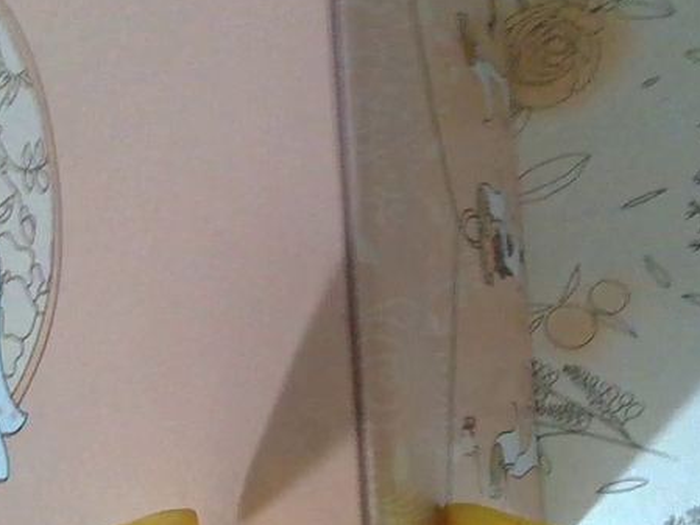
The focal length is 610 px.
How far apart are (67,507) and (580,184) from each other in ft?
0.442

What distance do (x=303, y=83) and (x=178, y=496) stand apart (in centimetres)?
6.9

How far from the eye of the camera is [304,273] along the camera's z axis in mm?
87

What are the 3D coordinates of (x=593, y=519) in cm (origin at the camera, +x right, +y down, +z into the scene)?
(5.8, 6.1, 14.4)

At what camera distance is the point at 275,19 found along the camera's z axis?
0.298 ft

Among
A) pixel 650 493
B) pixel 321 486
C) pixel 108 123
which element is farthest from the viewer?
pixel 650 493

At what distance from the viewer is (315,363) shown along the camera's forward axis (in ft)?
0.280

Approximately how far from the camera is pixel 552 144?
154 mm

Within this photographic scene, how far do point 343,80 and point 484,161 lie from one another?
0.057m

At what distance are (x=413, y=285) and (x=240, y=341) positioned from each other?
0.092 ft

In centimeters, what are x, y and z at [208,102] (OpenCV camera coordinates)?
(-2.3, -2.5, 9.7)

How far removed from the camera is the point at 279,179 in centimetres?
9.0

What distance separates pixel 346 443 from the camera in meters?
0.082

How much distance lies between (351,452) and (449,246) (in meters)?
0.044

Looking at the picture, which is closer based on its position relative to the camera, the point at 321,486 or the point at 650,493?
the point at 321,486

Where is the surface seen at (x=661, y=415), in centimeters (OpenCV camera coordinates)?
(7.0, 3.5, 13.9)

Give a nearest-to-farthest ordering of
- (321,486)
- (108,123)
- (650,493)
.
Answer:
1. (321,486)
2. (108,123)
3. (650,493)

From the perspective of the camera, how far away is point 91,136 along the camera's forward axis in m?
0.112

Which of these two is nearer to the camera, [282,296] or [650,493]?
[282,296]

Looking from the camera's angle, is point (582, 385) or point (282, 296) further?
point (582, 385)

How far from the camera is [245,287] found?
92 millimetres

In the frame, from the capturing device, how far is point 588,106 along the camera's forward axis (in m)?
0.150

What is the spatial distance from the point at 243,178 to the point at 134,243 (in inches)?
1.05
